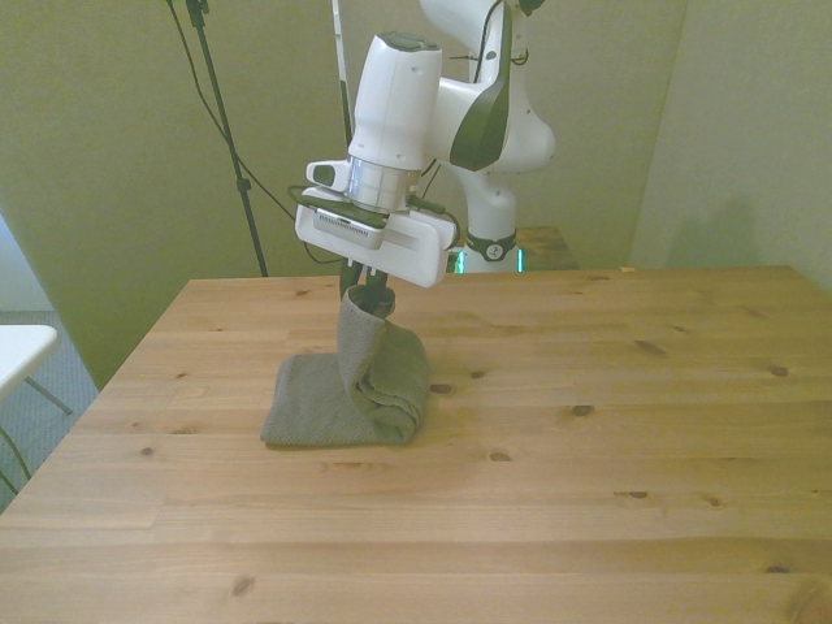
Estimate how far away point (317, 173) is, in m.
0.598
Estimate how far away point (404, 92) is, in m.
0.523
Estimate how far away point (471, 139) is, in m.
0.604
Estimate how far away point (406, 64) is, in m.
0.515
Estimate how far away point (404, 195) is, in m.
0.581
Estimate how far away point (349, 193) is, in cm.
57.9
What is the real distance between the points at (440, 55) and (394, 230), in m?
0.192
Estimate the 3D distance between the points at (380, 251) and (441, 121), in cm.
16.8
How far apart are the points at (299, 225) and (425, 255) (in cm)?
17.4
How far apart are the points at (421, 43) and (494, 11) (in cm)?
20.9
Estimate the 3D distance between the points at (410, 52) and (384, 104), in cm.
5.5
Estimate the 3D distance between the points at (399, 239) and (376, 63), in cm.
18.7
